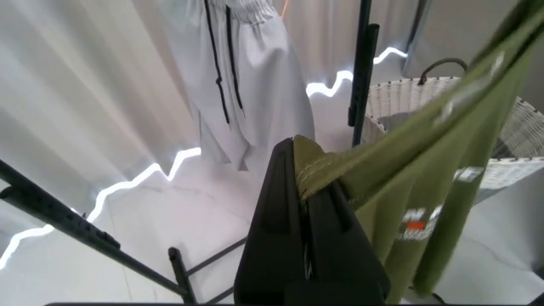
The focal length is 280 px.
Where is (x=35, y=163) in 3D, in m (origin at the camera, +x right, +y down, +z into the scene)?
(-0.871, 0.034, 1.021)

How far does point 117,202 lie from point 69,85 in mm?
570

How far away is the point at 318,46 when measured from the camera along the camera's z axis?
1408 millimetres

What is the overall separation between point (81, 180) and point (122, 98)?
0.440 metres

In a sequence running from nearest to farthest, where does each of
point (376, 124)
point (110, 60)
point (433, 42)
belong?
point (376, 124) → point (110, 60) → point (433, 42)

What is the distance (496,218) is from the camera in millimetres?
1008

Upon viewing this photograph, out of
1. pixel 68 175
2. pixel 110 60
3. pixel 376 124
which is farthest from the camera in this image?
pixel 68 175

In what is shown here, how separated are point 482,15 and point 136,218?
5.690 feet

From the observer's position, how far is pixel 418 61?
1488 mm

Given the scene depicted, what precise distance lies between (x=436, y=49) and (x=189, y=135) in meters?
1.304

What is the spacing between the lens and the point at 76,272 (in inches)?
43.05

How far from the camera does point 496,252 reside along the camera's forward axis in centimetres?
93.9

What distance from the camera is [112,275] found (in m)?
1.071

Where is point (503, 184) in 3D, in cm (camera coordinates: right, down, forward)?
(63.8, 8.0, 74.4)

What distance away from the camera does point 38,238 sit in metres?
1.202

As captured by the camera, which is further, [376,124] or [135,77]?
[135,77]

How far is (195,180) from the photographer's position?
1304 mm

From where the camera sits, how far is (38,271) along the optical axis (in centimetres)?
111.0

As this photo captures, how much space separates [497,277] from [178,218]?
118.2cm

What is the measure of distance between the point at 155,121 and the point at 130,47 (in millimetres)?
331

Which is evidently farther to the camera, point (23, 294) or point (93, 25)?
point (23, 294)

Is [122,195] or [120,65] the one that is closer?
[120,65]

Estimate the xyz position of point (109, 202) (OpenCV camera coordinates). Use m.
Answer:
(-0.744, 0.224, 1.280)
